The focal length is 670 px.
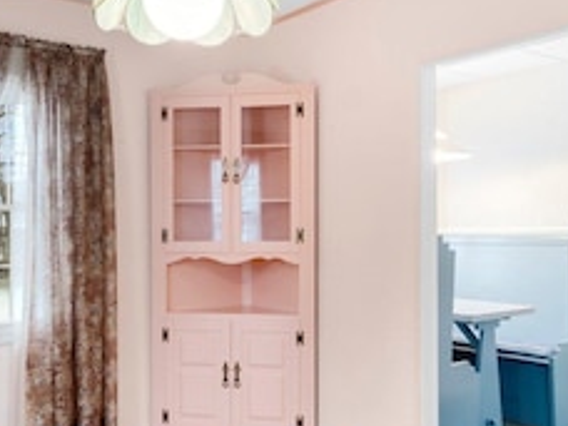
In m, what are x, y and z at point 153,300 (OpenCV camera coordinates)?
(-0.82, 0.56, 4.19)

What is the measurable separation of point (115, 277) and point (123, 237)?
11.0 inches

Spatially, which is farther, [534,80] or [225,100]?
[534,80]

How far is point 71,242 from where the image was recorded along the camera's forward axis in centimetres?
379

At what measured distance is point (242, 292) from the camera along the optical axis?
4578 millimetres

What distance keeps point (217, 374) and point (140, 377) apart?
50 centimetres

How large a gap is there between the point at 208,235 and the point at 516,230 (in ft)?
8.33

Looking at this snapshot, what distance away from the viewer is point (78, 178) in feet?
12.6

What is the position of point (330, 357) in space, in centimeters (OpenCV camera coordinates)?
(27, 87, 396)

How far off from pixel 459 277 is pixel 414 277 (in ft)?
7.33

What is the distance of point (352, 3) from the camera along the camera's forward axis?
3826 millimetres

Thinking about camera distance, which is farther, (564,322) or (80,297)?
(564,322)

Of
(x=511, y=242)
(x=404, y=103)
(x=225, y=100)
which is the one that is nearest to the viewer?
(x=404, y=103)

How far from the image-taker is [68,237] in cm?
379

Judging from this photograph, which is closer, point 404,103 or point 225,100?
point 404,103

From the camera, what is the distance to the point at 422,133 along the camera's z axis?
342 centimetres

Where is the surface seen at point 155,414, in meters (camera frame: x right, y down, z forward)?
(-0.81, 1.28, 4.17)

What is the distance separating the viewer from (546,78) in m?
5.13

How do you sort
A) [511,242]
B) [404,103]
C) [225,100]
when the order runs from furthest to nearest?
1. [511,242]
2. [225,100]
3. [404,103]

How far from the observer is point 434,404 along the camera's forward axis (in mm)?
3423

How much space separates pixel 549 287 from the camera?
474cm

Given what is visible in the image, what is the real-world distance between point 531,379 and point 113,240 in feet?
9.55

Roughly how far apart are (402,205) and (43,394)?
2.22m
